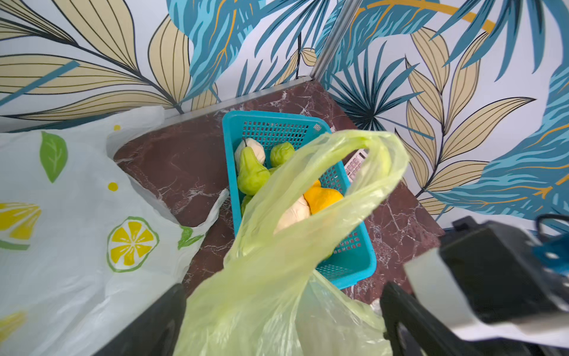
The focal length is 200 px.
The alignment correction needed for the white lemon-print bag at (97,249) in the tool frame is 224mm to the left and 92mm down.
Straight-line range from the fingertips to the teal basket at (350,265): 351mm.
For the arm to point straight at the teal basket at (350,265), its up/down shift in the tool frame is 239mm down.
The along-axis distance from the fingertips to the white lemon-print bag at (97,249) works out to 115mm.
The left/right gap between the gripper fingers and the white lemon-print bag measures 224mm to the left.
